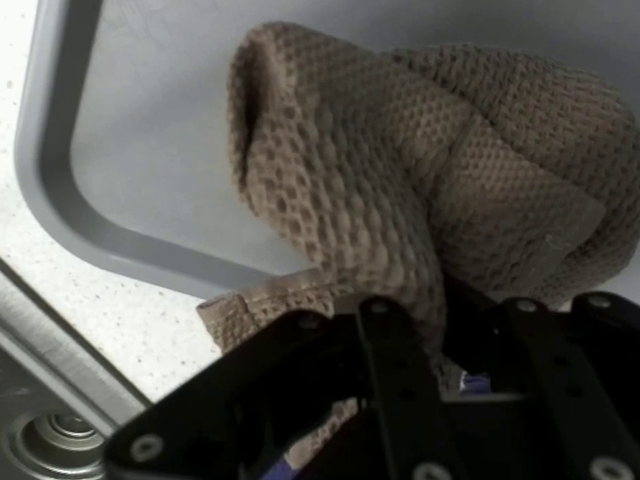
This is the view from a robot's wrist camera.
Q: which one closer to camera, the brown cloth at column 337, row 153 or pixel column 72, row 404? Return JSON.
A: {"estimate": "brown cloth at column 337, row 153"}
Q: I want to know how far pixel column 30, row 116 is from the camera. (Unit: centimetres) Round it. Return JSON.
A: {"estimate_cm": 22}
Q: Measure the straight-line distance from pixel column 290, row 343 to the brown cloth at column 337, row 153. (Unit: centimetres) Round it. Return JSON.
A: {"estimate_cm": 5}
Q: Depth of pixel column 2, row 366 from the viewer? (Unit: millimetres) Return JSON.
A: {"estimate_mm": 470}
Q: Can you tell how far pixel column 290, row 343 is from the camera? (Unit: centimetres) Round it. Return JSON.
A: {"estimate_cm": 11}
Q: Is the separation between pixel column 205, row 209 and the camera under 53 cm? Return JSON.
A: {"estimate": true}
